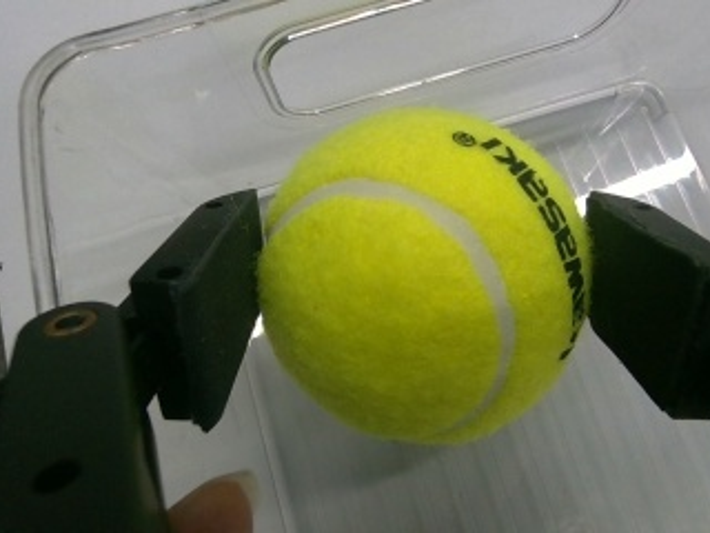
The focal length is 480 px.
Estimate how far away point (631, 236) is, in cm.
9.0
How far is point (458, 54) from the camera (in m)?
0.151
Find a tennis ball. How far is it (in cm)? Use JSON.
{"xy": [424, 267], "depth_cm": 8.2}
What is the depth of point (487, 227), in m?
0.083
